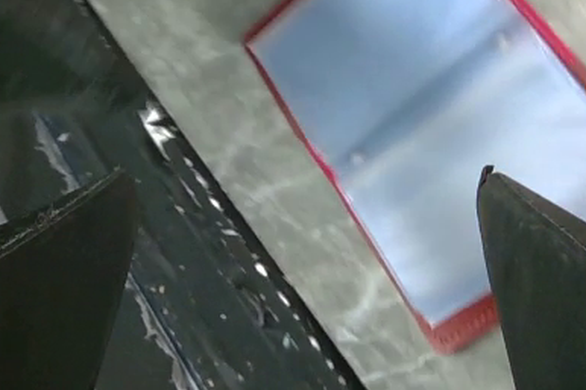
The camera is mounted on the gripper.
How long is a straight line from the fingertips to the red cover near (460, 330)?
10.5 centimeters.
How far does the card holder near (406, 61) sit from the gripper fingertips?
10.1 centimeters.
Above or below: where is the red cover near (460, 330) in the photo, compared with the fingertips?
Below.
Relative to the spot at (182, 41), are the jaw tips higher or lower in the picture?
Lower.
